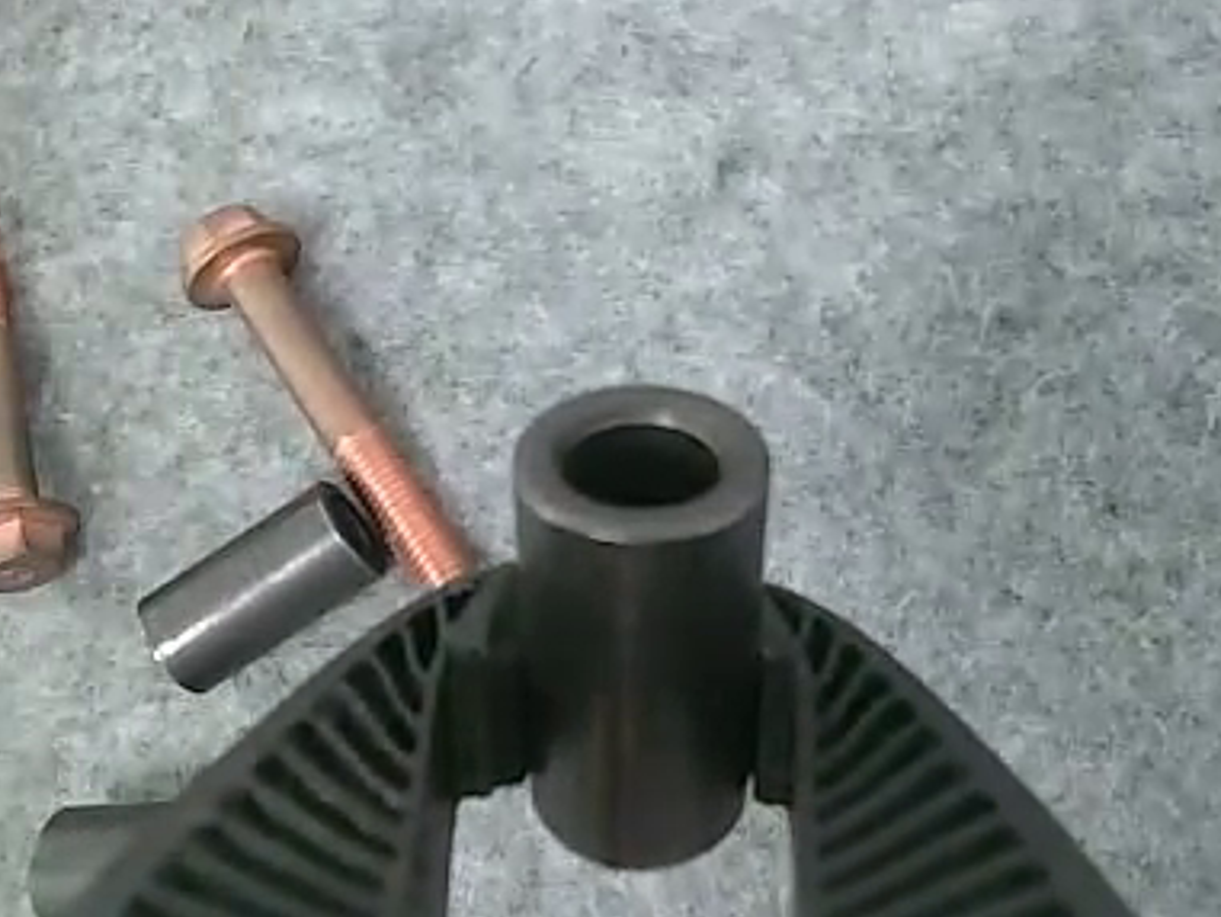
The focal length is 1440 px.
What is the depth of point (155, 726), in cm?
23.3
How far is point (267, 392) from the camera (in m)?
0.247
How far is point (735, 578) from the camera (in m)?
0.113
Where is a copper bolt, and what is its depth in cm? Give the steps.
Location: (238, 251)
Edge pixels: (203, 218), (466, 546)
Span in the image = √((466 − 203)² + (546 − 218)²) = 420 px
Physical span ≈ 7.0 cm
Distance from the camera = focal length × physical span ÷ span in the image = 1440 × 7.0 ÷ 420 = 24.0 cm
